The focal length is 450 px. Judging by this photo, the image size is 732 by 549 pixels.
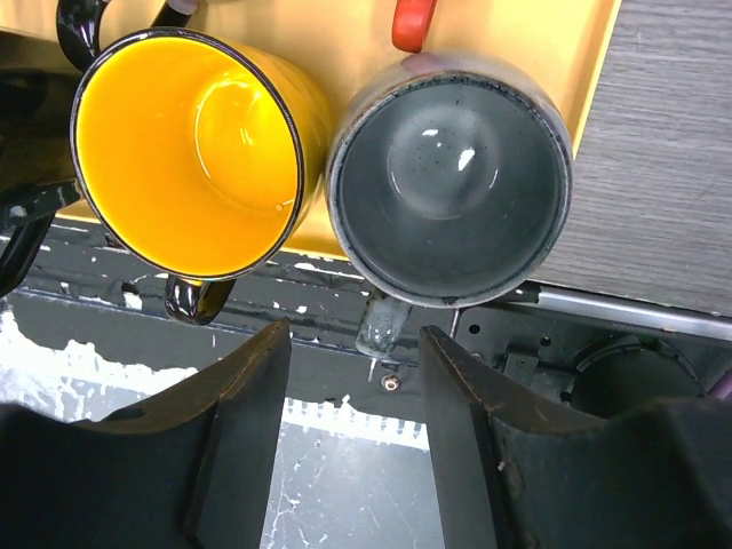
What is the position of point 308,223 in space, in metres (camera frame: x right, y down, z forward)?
(-0.029, -0.031, 0.249)

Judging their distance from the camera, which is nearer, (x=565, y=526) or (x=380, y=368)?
(x=565, y=526)

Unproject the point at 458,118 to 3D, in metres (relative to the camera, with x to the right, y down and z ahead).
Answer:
(0.046, -0.076, 0.211)

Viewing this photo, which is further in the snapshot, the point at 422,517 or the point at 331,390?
the point at 422,517

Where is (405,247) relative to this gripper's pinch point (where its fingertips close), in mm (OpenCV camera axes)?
(22, -32, 50)

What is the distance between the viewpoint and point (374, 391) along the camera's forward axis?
290mm

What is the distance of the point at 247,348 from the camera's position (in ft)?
0.38

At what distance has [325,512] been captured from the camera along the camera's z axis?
343mm

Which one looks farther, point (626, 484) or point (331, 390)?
point (331, 390)

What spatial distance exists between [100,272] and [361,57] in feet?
0.69

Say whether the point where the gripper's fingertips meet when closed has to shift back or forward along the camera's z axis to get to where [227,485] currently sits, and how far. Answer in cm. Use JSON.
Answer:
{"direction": "back", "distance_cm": 6.8}

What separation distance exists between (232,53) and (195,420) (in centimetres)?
11.9

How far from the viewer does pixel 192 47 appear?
15.3 cm

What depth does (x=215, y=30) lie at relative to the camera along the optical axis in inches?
8.56

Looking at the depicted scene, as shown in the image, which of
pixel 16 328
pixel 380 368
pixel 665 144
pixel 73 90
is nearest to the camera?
pixel 73 90

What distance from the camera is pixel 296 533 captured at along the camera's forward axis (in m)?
0.36

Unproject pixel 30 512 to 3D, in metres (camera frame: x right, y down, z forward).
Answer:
(-0.029, 0.020, 0.039)

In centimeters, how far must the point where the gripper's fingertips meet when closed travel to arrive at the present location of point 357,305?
12.0

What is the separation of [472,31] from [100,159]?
167 mm

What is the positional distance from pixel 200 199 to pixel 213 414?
16.3 cm

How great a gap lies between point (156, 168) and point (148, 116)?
0.02 metres

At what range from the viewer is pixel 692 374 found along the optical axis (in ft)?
0.73

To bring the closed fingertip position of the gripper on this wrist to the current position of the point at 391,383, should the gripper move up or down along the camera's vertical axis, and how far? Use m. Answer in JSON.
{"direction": "down", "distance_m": 0.048}

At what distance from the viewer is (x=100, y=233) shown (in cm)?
27.6

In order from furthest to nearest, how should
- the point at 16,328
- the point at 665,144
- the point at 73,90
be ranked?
the point at 16,328, the point at 665,144, the point at 73,90

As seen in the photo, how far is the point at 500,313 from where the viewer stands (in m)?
0.25

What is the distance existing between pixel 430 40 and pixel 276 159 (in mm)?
93
